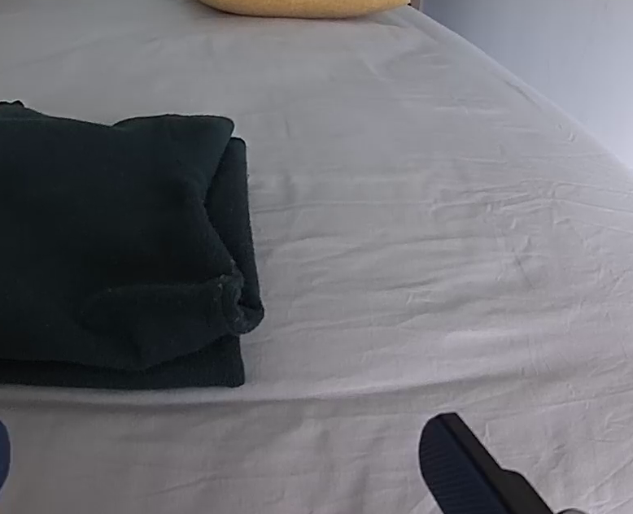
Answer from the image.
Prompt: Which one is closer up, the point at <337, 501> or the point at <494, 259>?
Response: That would be the point at <337, 501>.

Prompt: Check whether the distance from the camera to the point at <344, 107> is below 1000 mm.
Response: Yes

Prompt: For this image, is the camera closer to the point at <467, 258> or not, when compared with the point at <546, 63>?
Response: Yes

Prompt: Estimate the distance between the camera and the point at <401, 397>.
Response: Estimated at 243 mm.

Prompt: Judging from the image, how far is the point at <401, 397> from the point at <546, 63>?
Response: 1917 mm

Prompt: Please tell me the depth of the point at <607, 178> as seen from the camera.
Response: 502 mm, roughly.

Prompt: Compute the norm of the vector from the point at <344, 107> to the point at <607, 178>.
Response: The distance is about 316 mm.

